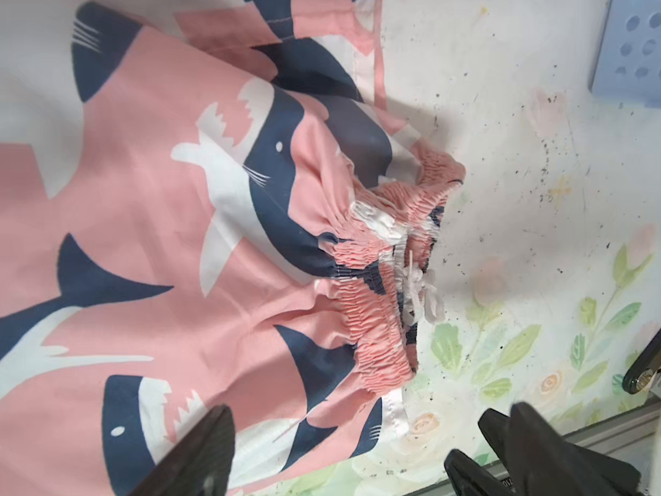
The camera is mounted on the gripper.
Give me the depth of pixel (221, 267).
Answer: roughly 16.9 centimeters
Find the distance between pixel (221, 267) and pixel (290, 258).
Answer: roughly 3.2 centimeters
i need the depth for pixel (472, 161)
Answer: roughly 24.2 centimeters
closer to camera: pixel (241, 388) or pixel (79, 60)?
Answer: pixel (79, 60)
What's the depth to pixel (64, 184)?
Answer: roughly 13.7 centimeters
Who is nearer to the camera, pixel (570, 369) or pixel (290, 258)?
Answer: pixel (290, 258)
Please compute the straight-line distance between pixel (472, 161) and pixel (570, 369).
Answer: roughly 27.2 centimeters
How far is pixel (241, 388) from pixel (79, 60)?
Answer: roughly 14.4 centimeters
